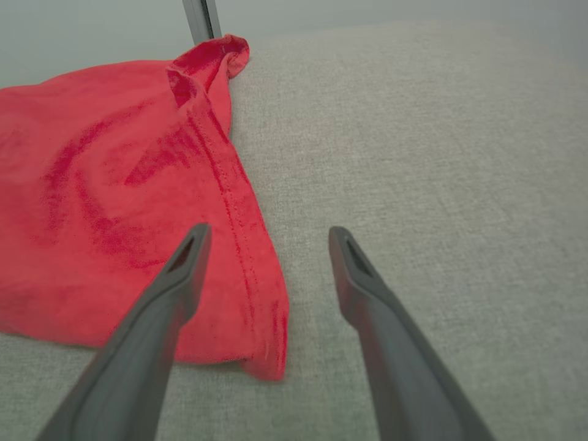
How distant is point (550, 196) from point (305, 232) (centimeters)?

13.0 cm

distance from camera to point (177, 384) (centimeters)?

11.6 cm

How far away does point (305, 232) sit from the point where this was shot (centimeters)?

15.7 cm

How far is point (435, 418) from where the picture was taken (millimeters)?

56 mm

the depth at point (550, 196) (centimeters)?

16.1 cm

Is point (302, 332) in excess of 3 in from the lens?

yes

